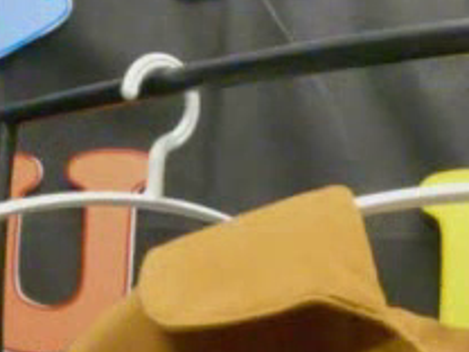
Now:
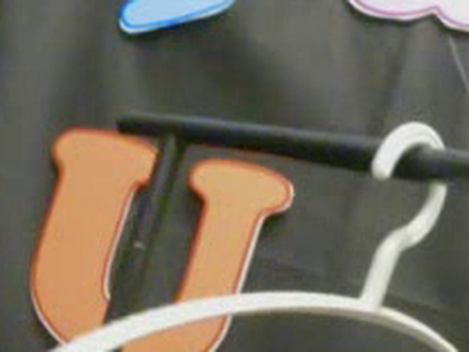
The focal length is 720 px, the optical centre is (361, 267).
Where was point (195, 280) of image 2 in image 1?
[93, 260]
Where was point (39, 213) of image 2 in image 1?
out of view
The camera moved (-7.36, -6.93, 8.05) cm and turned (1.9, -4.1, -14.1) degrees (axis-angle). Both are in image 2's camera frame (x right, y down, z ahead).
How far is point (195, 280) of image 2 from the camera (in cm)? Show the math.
Same point in image 1: (93, 260)
Lens distortion: too large to triangulate
Estimated depth ~ 77.0 cm
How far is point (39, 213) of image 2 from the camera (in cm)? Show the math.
Same point in image 1: out of view, so can't triangulate
Estimated depth ~ 80.0 cm
